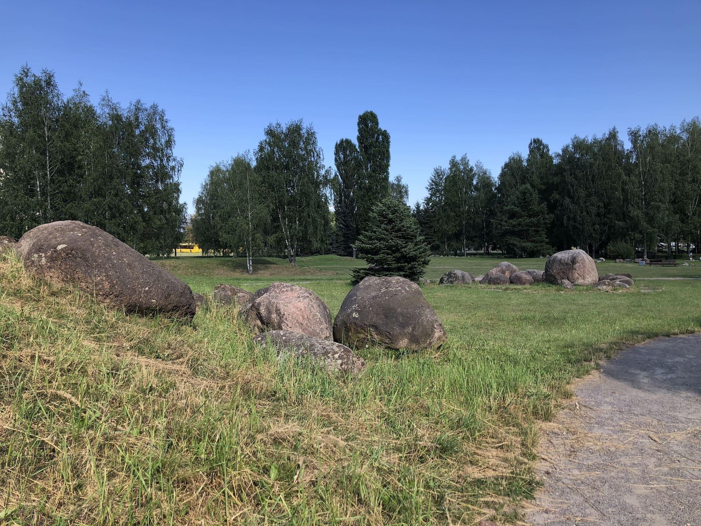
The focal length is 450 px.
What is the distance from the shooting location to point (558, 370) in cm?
698

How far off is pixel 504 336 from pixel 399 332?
2.78 metres

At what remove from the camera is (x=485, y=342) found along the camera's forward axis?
9000 mm

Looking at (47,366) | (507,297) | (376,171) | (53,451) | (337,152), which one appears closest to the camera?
(53,451)

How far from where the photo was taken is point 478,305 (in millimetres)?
14805

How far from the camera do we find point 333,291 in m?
19.1

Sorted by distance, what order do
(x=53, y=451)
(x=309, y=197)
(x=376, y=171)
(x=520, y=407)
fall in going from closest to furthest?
(x=53, y=451), (x=520, y=407), (x=309, y=197), (x=376, y=171)

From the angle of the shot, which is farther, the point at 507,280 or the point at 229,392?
the point at 507,280

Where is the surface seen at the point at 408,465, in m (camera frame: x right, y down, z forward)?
(0.48, 1.67, 3.73)

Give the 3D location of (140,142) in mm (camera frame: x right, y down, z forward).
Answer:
(-14958, -8579, 32281)

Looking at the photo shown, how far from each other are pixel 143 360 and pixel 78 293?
2110mm

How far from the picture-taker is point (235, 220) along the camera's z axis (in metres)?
34.3

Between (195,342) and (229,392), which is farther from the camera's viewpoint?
(195,342)

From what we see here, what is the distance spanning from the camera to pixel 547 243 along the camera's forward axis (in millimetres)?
57281

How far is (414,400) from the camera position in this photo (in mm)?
5242

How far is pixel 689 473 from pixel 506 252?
63410 millimetres

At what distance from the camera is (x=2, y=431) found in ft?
10.5

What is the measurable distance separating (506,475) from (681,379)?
14.6ft

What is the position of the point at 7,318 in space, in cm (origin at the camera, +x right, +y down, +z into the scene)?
(-337, 55, 445)

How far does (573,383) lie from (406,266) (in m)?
13.2

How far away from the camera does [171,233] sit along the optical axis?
35.4 m

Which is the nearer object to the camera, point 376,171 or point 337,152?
point 376,171

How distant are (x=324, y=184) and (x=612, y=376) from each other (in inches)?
1328
